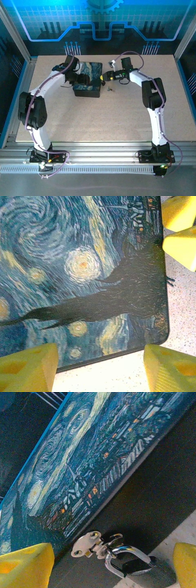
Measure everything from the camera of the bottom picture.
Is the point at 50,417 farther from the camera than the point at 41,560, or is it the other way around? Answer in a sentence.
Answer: My answer is the point at 50,417.
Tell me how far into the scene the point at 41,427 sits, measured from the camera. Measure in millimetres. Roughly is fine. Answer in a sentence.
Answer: It's about 635 millimetres away.
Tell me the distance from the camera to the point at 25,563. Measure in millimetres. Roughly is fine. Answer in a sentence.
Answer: The depth is 70 millimetres.
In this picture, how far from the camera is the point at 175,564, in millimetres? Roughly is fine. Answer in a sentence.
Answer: The camera is 87 millimetres from the point at 175,564.
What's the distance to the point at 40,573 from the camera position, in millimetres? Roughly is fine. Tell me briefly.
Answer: Around 81 millimetres.
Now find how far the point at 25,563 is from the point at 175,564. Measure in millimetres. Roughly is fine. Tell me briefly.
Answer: Around 77 millimetres, point to point.
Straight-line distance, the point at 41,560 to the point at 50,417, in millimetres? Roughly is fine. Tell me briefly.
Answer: Best guess: 649 millimetres.
